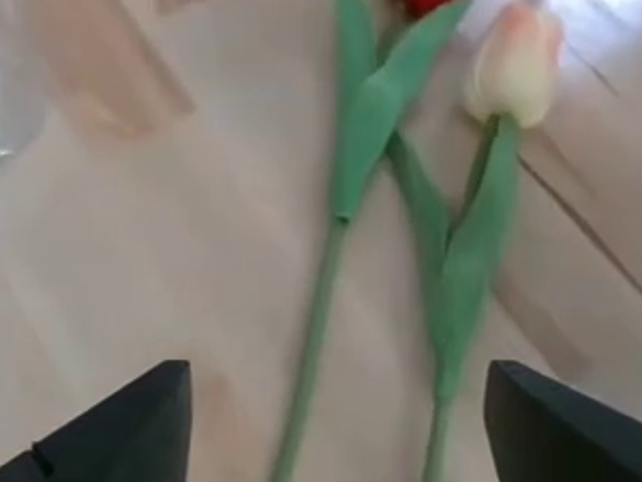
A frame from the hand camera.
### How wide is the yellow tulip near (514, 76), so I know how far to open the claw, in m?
The yellow tulip near (514, 76): about 0.028m.

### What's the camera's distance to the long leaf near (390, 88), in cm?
Depth: 24.1cm.

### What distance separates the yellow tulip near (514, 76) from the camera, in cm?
It's roughly 23.4cm from the lens.

